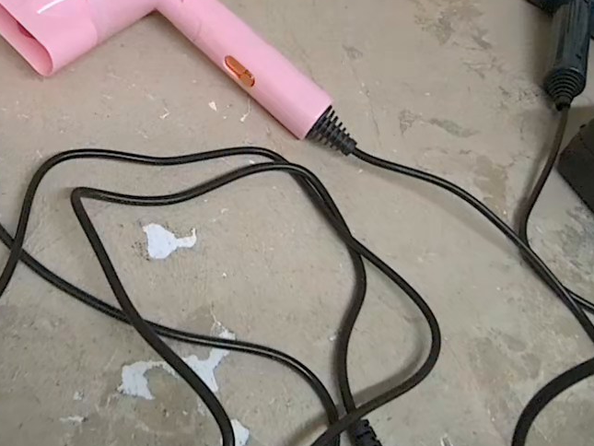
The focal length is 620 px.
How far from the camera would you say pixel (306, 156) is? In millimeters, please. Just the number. 412
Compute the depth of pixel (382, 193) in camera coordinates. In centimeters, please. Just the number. 42.1
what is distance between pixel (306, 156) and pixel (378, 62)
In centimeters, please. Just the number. 14.3
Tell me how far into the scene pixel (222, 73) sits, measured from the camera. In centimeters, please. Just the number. 42.6
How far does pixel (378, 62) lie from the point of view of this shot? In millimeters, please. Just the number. 512
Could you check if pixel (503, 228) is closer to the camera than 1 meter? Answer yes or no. Yes.
